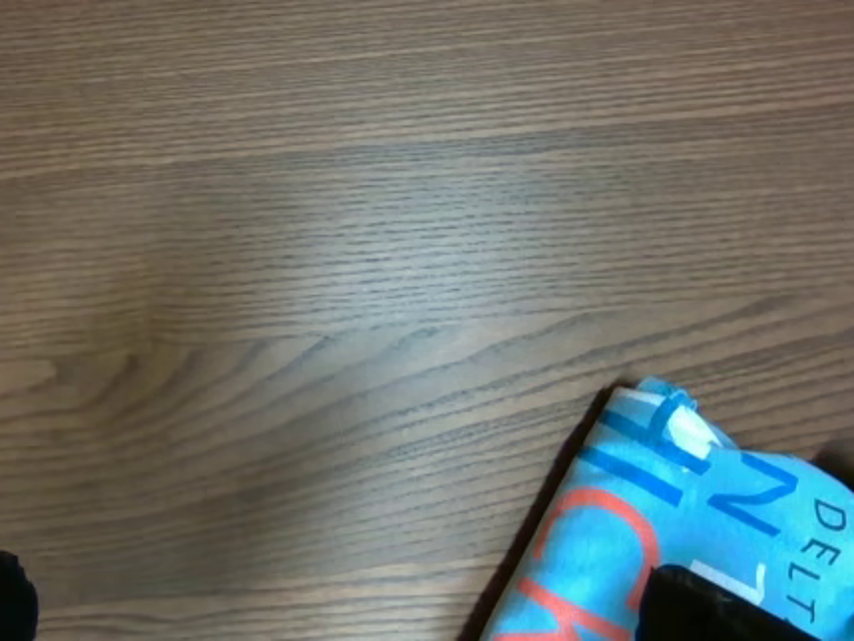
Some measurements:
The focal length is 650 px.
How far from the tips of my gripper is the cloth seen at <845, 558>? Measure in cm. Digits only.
30.4
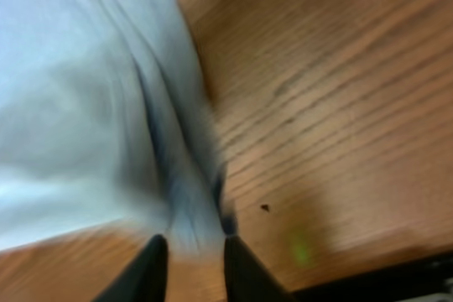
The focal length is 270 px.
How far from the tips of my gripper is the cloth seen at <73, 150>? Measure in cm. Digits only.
11.3
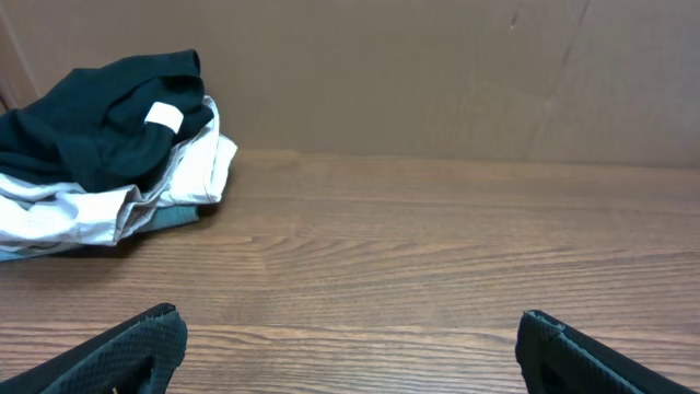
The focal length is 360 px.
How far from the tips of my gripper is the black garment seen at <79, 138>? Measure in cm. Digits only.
34.1
